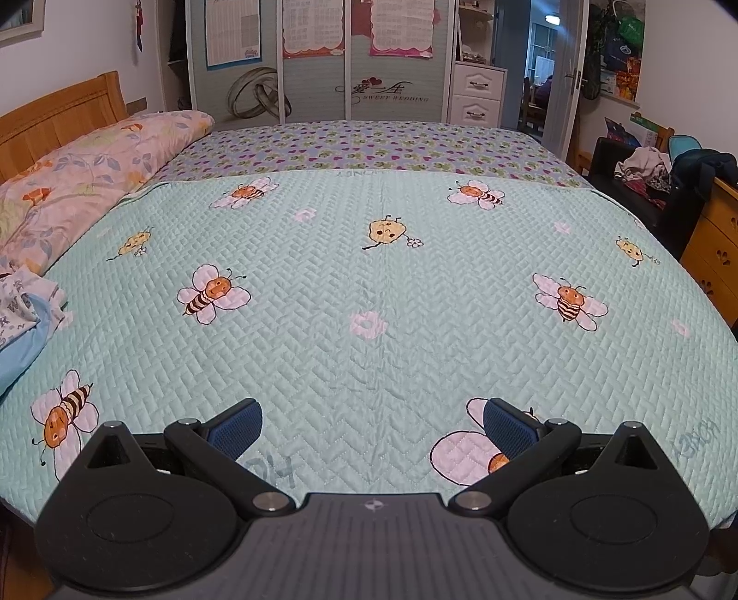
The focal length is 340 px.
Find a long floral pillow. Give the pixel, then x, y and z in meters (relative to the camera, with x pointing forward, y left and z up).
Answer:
(92, 176), at (0.773, 0.916, 0.470)

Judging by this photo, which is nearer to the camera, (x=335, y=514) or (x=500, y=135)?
(x=335, y=514)

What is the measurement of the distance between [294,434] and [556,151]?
3.000 m

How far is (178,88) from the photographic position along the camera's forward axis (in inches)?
77.09

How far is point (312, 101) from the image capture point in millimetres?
2077

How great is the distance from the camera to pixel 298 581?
1.50 inches

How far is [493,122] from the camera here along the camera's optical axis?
2.147 m

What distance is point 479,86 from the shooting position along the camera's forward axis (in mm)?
1967

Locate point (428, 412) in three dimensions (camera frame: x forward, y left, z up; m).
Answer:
(0.367, -0.060, -0.101)

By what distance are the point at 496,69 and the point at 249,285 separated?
95.95 inches

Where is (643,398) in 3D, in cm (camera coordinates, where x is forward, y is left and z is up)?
(36.4, -37.7, -10.9)

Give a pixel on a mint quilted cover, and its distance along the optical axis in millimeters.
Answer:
(369, 286), 524 millimeters

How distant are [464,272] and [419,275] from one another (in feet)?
0.255

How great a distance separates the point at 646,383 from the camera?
38.1 centimetres

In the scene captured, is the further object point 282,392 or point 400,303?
point 400,303

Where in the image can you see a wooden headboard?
(60,120)

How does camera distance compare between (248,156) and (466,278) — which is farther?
(248,156)

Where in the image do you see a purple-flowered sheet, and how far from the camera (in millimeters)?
[369,146], 1113 millimeters

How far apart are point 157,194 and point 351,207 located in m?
0.628

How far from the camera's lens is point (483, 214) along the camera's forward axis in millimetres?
721

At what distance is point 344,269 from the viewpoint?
557mm
